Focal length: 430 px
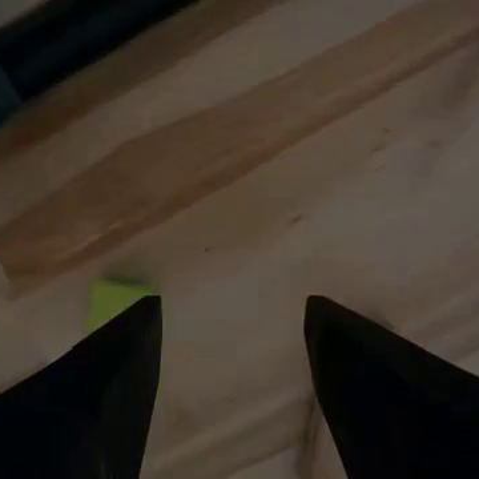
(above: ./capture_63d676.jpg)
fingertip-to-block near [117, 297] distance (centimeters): 8.2
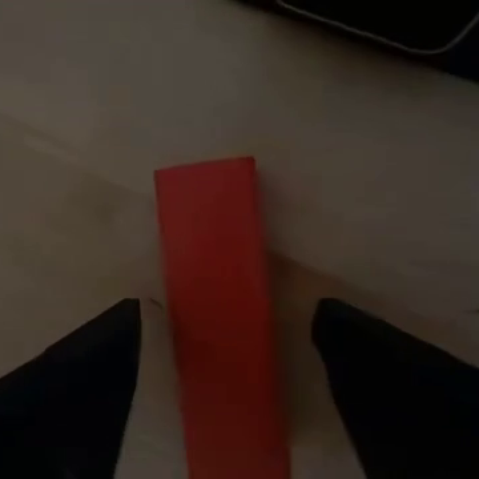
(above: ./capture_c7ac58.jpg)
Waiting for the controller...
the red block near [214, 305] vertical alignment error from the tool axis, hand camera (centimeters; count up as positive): +1.4
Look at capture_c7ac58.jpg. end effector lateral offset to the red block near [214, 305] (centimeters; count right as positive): -0.7
